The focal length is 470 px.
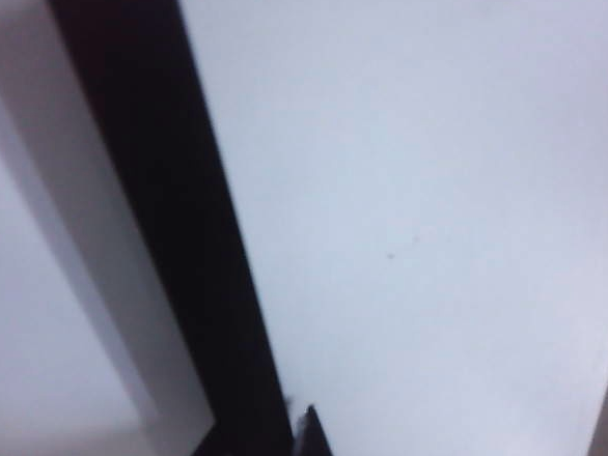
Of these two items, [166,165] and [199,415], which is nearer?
[166,165]

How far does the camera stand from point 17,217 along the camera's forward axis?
0.261 ft

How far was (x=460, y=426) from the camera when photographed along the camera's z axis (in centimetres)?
12.5

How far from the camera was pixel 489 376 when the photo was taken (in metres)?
0.120

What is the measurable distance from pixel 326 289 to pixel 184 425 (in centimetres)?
4.5

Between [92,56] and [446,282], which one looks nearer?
[92,56]

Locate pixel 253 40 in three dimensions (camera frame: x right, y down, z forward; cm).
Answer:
(-0.8, -3.0, 7.7)

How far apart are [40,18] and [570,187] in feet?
0.341

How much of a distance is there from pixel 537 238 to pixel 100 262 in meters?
0.092

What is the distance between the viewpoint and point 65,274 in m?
0.085

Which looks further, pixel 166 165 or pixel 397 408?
pixel 397 408

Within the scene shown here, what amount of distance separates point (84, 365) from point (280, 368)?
0.039 meters

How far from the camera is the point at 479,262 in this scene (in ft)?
0.346

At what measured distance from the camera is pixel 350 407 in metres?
0.113

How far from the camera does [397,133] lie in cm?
8.9

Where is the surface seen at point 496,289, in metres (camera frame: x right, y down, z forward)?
(0.045, 0.014, 0.110)

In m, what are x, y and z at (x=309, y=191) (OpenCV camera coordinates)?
(0.001, -0.007, 0.089)

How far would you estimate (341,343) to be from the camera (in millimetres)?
105

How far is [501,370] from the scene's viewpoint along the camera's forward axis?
120 mm

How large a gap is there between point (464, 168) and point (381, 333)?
1.60 inches

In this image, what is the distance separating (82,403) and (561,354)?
11.6cm
